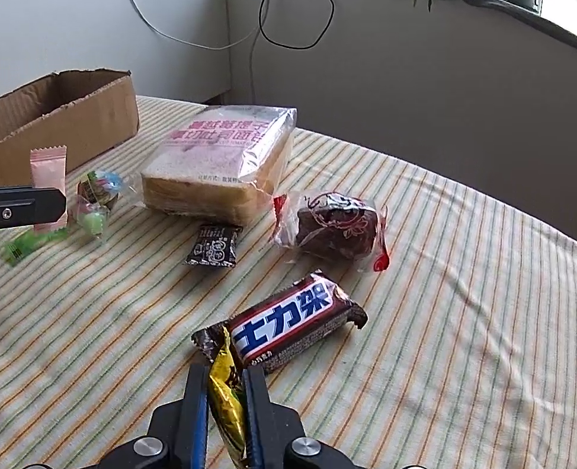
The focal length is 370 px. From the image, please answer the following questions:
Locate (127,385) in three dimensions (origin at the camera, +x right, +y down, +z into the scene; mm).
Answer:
(-70, 67, 141)

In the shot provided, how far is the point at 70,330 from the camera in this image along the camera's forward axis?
159 mm

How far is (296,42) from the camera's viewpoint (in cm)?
66.9

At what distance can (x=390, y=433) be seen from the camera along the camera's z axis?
137 millimetres

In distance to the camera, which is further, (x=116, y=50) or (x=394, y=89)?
(x=394, y=89)

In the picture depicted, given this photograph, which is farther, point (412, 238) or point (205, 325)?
point (412, 238)

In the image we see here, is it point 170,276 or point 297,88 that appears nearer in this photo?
point 170,276

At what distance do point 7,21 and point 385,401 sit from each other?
0.56 metres

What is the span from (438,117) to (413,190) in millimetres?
422

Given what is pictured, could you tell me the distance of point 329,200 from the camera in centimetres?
20.7

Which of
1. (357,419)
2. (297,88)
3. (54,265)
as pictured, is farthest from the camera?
(297,88)

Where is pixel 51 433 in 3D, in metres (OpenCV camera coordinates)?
(-0.101, 0.085, 0.116)

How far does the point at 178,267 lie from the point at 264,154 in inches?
3.57

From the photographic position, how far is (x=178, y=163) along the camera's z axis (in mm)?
227

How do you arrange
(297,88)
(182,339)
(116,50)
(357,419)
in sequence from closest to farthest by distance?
(357,419) → (182,339) → (116,50) → (297,88)

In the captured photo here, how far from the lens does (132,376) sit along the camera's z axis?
14.5 centimetres

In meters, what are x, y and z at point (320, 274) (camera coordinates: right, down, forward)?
(0.016, 0.019, 0.182)

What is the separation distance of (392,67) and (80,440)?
2.278 ft

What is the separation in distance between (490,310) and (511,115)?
0.51m

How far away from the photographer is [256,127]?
9.76 inches

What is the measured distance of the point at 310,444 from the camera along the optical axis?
7.2 cm

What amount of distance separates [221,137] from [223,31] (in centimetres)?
61.5

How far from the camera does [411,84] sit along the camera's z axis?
24.00 inches
